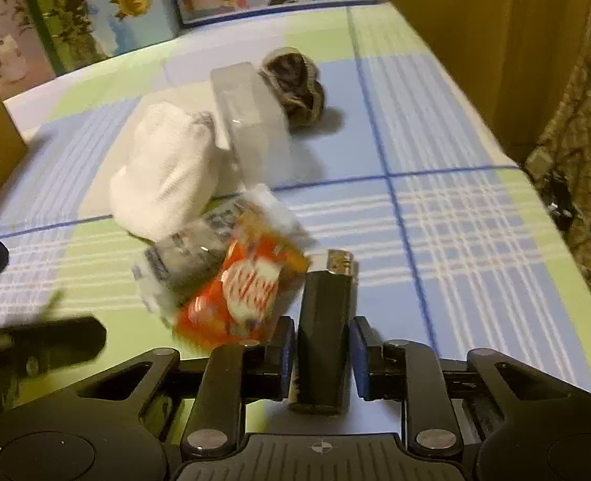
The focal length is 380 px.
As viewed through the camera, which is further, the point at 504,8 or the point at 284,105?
the point at 504,8

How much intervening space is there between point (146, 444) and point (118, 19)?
0.543 meters

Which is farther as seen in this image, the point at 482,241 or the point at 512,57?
the point at 512,57

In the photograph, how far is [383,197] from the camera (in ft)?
0.733

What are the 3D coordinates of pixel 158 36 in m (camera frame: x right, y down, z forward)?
(-0.190, -0.275, 0.458)

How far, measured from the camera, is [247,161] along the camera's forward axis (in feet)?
0.720

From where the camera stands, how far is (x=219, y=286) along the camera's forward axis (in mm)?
165

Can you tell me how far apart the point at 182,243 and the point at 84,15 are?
1.455 ft

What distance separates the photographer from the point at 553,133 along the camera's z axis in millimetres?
625

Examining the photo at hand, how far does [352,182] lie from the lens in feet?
0.771

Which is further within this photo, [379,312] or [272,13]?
[272,13]

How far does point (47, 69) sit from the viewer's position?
461mm

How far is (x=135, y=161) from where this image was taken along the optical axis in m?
0.231

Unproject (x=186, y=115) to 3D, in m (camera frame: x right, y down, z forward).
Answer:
(-0.066, -0.075, 0.222)

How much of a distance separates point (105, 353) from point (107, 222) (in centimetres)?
10.0

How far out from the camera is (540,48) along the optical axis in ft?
1.934

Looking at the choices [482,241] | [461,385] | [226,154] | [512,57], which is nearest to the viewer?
[461,385]

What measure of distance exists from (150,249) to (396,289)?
125 mm

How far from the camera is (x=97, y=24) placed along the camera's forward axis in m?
0.427

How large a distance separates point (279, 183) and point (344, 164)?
0.148 feet

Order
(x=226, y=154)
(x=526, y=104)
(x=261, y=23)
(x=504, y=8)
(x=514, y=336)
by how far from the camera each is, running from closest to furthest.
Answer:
(x=514, y=336)
(x=226, y=154)
(x=261, y=23)
(x=504, y=8)
(x=526, y=104)

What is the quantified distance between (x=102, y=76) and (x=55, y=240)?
0.290m

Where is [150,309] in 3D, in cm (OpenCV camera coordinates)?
(-7.6, 3.6, 19.2)
